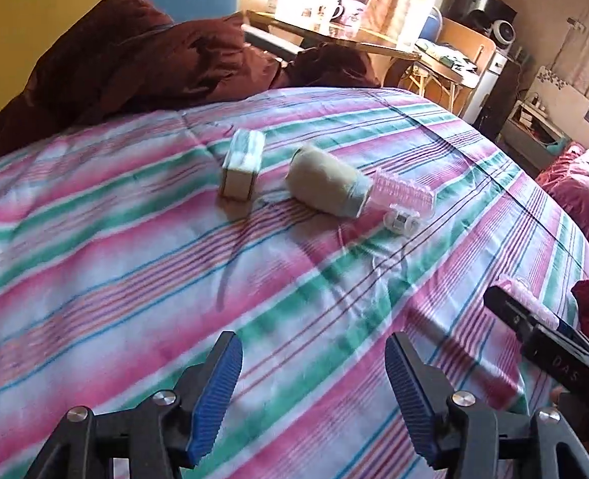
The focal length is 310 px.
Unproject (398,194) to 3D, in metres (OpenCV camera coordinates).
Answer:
(0.095, -0.042, 0.274)

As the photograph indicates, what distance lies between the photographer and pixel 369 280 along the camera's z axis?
0.23m

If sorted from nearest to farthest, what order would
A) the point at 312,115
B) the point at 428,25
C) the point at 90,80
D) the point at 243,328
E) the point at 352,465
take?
1. the point at 352,465
2. the point at 243,328
3. the point at 90,80
4. the point at 312,115
5. the point at 428,25

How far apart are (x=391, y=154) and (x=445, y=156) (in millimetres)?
117

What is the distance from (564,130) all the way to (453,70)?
1421 mm

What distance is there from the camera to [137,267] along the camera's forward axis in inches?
7.68

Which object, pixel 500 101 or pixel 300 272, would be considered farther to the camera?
pixel 500 101

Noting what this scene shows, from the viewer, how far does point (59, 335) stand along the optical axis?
0.14 meters

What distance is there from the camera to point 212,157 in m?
0.29

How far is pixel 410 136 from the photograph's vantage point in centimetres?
43.5

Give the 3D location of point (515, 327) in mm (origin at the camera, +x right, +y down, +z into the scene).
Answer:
(145, 57, 161)

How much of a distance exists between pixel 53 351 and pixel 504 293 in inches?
11.82

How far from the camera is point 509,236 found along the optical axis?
318 millimetres

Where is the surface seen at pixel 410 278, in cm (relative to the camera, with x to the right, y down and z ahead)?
(9.1, 3.1, 23.2)

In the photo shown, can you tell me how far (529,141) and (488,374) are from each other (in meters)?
2.59

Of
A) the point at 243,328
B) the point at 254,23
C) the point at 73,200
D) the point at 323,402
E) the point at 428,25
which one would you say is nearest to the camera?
the point at 323,402

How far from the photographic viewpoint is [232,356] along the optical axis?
0.11 meters

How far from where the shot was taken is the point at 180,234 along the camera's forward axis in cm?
22.3

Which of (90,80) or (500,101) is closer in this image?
(90,80)

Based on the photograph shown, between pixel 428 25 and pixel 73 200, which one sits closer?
pixel 73 200

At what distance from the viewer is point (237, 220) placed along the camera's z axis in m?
0.24

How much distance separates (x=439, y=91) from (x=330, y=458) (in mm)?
2136

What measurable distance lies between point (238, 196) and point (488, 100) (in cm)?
252.8
